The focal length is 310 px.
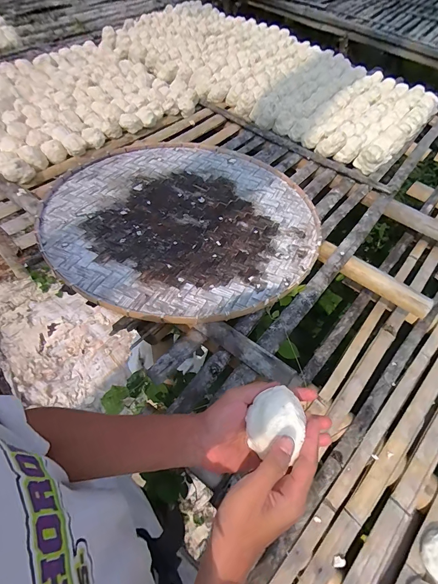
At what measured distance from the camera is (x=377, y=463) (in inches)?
27.15

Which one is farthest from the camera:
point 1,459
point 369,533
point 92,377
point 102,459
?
point 92,377

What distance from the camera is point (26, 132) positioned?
98.3cm

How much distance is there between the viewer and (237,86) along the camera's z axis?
49.24 inches

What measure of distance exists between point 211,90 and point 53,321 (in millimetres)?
1332

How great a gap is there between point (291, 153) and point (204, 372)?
2.954 feet

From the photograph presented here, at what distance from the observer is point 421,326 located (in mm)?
870

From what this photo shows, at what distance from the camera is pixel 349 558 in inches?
23.89

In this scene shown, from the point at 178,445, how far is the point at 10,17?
7.717 feet

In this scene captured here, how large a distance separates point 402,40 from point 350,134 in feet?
4.968

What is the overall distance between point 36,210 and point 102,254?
0.269 meters

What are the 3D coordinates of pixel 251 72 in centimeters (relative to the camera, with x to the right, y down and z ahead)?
(14.2, -95.8, 134.7)

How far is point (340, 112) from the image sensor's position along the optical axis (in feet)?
4.076

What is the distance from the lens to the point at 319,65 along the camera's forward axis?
1.488 m

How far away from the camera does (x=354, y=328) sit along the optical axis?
0.874 meters

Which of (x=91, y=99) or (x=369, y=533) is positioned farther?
(x=91, y=99)

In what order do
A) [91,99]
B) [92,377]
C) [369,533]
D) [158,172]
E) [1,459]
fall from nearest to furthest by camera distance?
[1,459], [369,533], [158,172], [91,99], [92,377]

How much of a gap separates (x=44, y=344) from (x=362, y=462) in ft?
4.915

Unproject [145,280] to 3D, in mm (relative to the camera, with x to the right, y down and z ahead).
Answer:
(-160, -25, 678)

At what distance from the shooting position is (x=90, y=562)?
9.38 inches

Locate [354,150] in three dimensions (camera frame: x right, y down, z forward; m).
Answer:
(0.483, -0.501, 1.091)

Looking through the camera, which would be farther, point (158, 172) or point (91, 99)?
point (91, 99)

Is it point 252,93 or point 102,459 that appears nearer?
point 102,459
